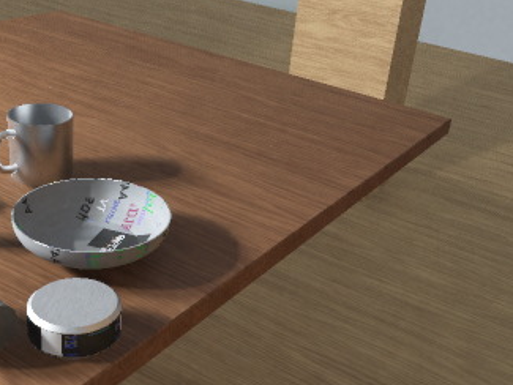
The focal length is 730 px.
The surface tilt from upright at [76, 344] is 0°.
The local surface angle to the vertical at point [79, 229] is 89°.
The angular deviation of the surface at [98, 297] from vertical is 90°.
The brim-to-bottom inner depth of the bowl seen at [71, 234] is 38 mm.
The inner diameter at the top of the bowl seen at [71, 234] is 167 mm.
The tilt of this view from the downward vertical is 64°.
